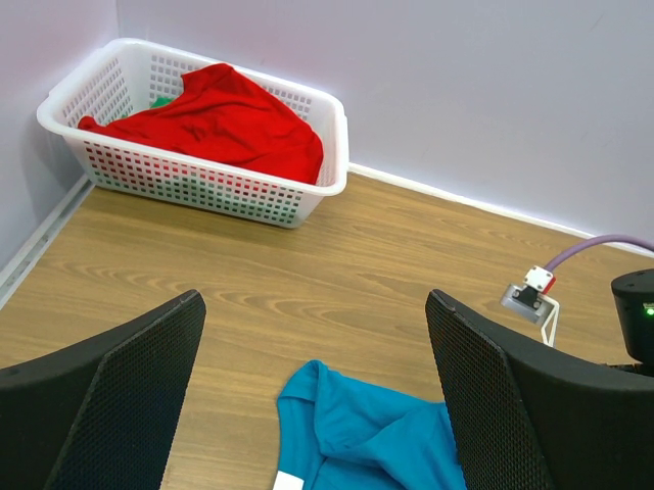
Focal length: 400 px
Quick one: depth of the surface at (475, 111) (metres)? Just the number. 0.652
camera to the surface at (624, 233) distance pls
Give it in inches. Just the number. 31.9
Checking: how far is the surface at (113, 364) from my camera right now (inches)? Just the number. 3.5
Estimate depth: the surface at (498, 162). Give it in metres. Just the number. 0.714
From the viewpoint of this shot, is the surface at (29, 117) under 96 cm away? Yes
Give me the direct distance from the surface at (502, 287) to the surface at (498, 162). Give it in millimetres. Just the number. 241
